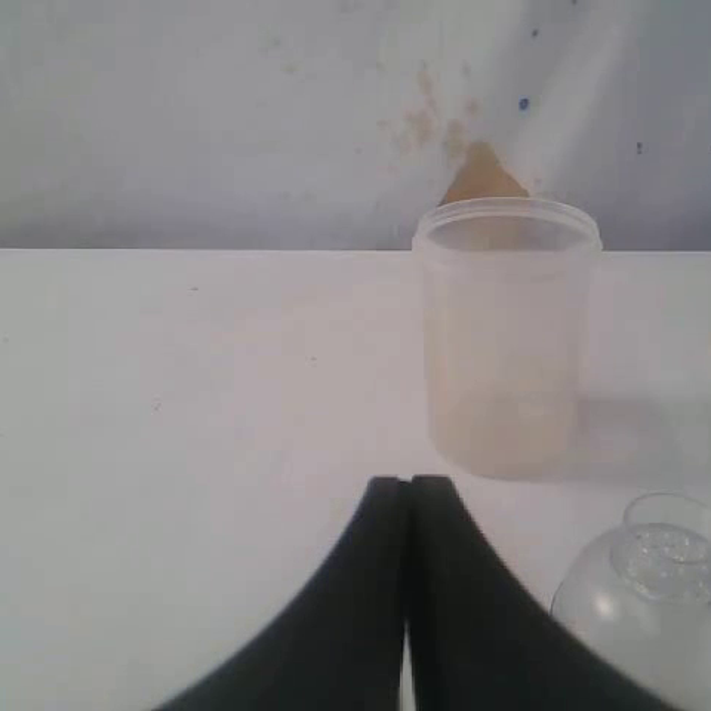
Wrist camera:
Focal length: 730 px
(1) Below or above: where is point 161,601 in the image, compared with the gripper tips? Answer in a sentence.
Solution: Point 161,601 appears below the gripper tips in the image.
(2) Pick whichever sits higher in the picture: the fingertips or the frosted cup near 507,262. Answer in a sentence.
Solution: The frosted cup near 507,262 is higher in the picture.
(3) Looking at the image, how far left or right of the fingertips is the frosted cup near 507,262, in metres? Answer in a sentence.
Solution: To line the gripper up with the frosted cup near 507,262, it needs to move 0.051 m right.
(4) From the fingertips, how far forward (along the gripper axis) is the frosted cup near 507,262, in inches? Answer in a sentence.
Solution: Along the tool axis, the frosted cup near 507,262 sits beyond the tool tip by 9.2 in.
